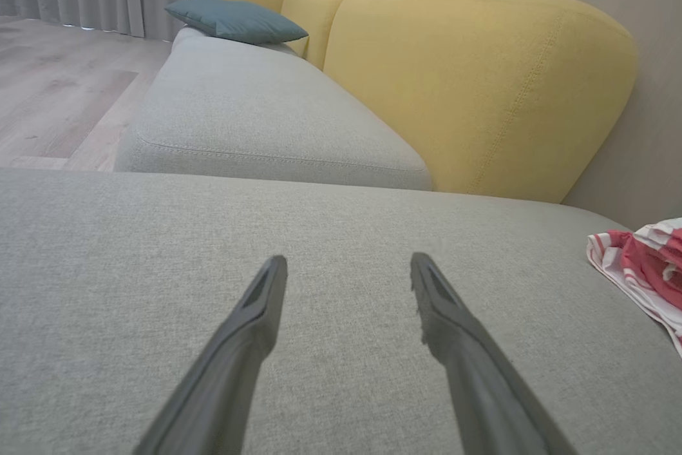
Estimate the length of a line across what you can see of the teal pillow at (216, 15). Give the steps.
Physical size ~ 66.1 cm
Endpoints: (166, 6), (307, 34)
Size in pixels = sqrt((307 - 166)**2 + (34 - 6)**2) = 144 px
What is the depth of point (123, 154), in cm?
45.9
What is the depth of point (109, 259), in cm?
19.4
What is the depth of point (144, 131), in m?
0.46
